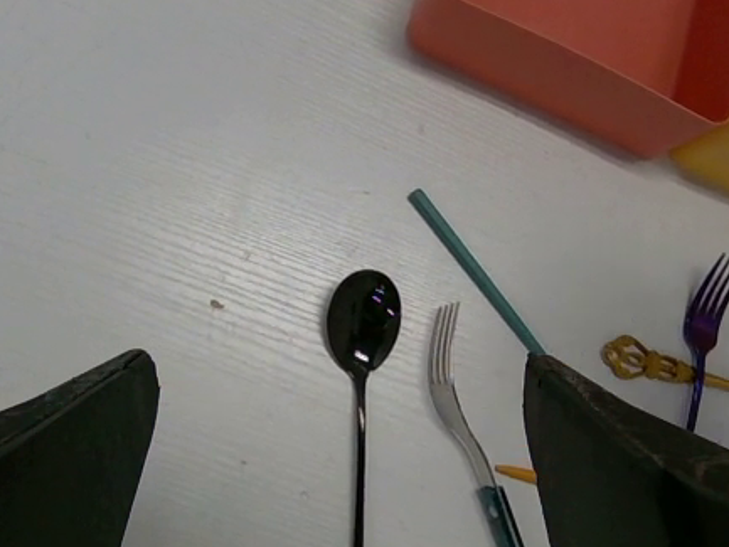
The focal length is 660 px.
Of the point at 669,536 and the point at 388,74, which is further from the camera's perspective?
the point at 388,74

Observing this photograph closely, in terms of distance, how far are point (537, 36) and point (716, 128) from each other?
0.122 meters

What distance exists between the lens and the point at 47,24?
338mm

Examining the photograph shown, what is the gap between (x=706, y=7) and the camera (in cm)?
43.6

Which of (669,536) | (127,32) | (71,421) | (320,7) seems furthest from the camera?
(320,7)

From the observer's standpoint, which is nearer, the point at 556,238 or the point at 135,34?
the point at 135,34

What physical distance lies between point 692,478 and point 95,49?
348 mm

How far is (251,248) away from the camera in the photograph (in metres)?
0.343

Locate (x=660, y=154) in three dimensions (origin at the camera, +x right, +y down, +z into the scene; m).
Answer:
(0.182, -0.073, 0.407)

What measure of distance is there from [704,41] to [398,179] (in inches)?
8.86

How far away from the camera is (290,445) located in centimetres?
33.0

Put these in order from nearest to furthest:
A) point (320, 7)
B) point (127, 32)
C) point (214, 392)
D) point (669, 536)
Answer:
point (669, 536) < point (214, 392) < point (127, 32) < point (320, 7)

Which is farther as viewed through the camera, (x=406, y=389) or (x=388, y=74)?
(x=388, y=74)

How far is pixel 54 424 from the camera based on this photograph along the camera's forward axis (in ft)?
0.330

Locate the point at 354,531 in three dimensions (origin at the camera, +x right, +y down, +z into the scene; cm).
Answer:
(-0.5, 13.0, 33.0)

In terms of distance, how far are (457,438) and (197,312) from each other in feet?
0.497

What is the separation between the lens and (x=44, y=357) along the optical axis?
30.8 centimetres

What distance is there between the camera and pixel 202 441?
0.319 metres

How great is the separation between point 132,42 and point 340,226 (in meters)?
0.145

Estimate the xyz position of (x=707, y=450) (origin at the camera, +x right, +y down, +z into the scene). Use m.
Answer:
(0.047, 0.024, 0.090)

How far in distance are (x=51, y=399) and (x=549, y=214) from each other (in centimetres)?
33.2

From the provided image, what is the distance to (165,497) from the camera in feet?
1.017

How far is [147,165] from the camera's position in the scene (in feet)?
1.107
